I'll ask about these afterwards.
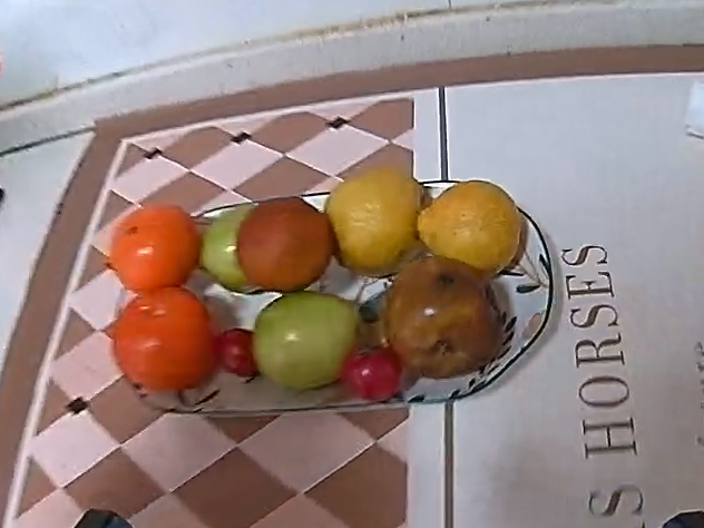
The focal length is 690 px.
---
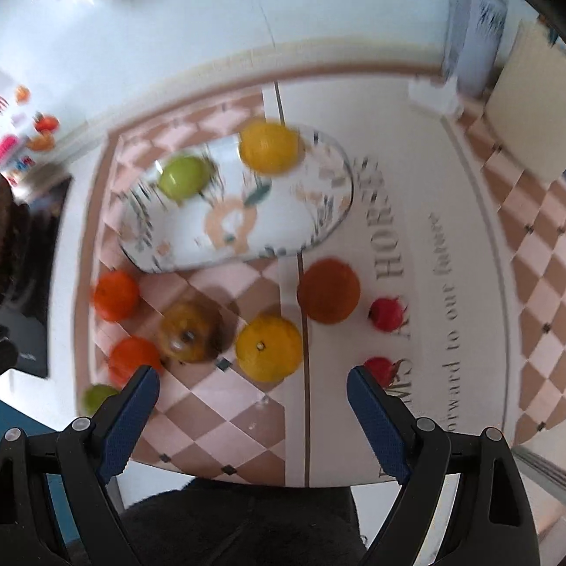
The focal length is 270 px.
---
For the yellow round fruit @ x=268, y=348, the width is 5.8 cm.
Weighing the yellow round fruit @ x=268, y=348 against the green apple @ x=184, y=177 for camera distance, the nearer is the yellow round fruit.
